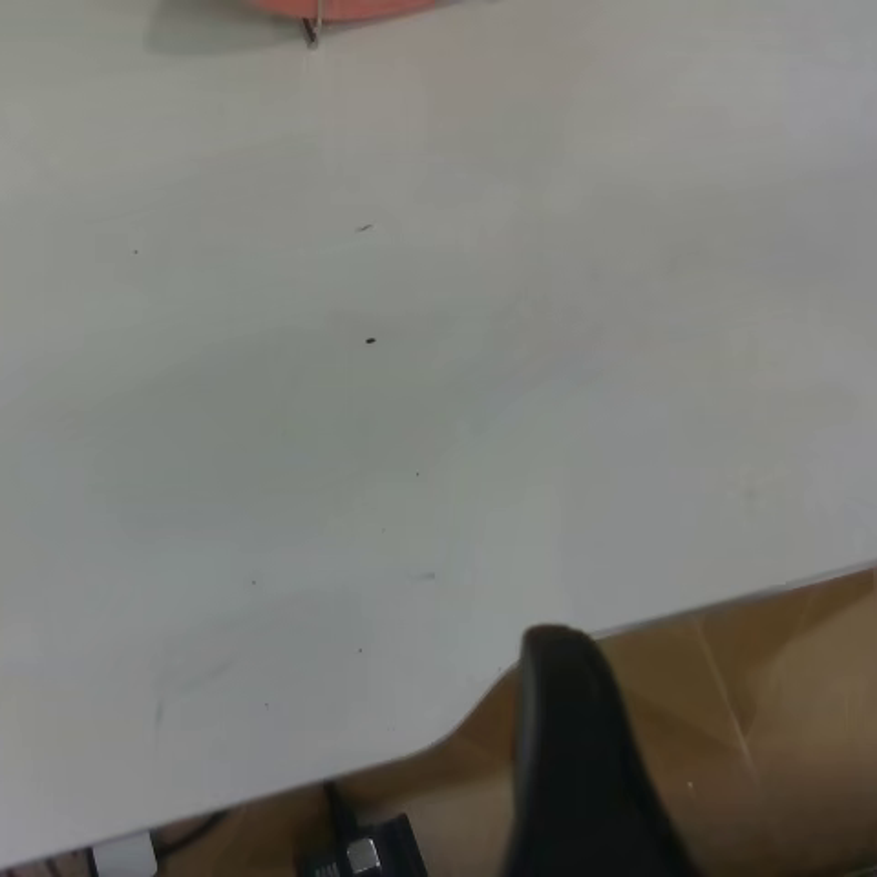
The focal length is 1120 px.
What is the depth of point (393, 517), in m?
0.43
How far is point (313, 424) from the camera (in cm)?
44.0
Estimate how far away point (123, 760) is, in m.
0.40
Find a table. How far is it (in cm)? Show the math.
Position in the image: (284, 459)
Opposite edges: (317, 52), (317, 779)
Apparent size = 779 - 52 = 727 px
Physical size ~ 30.7 cm
Distance from the camera = focal length * physical size / apparent size = 1120 * 30.7 / 727 = 47.3 cm
